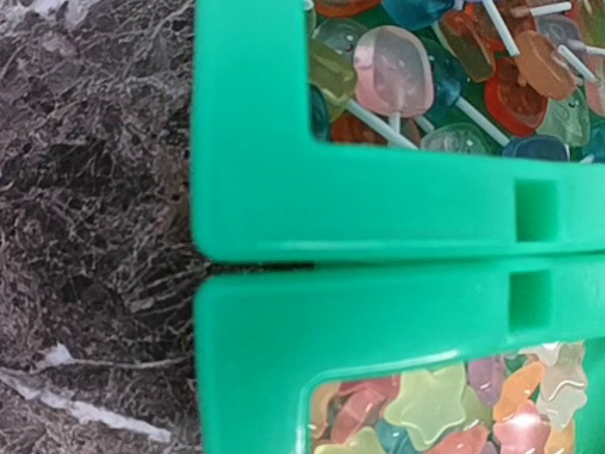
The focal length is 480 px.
Not the pixel distance, the real one: how far is the spot at 511,444 from the spot at 583,264 in centimeters? A rough figure will do. Write numbers in words. Nine centimetres.
Along the viewing direction, how far away is the spot at 30,422 in centimeters? A rough figure will do. Write numbers in words. Twelve centimetres.
Tell me how far into the scene the spot at 21,191 sits, measured from the camera. (Unit: centimeters) A rough figure will do. Write numbers in words. Twelve centimetres.
which one closer to camera, the spot at 524,32 or the spot at 600,174? The spot at 600,174.
Am I right that the spot at 511,444 is closer to the camera than the spot at 583,264, or not? (yes/no) No.
Quick one: depth of the spot at 10,222 in centimeters? A rough figure will do. Write numbers in words. Twelve centimetres.
